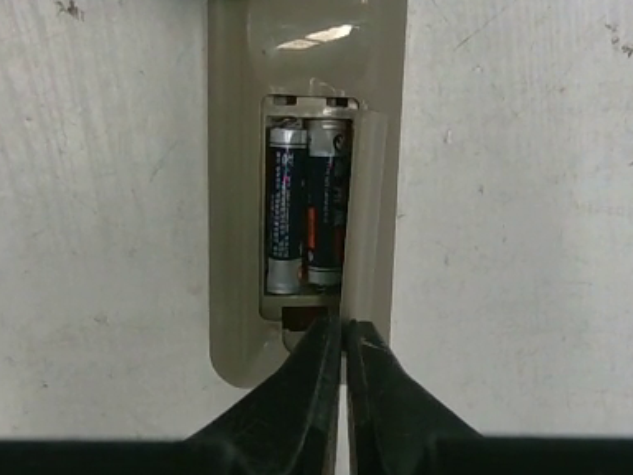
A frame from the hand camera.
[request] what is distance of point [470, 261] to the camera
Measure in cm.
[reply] ~19.2 centimetres.
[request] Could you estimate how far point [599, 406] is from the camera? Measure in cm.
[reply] ~20.7 centimetres.
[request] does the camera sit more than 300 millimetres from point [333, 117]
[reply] No.
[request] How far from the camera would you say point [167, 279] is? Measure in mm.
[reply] ~183 millimetres.
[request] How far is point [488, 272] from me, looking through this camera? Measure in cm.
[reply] ~19.3 centimetres.
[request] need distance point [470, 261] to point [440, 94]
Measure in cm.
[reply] ~5.0 centimetres.
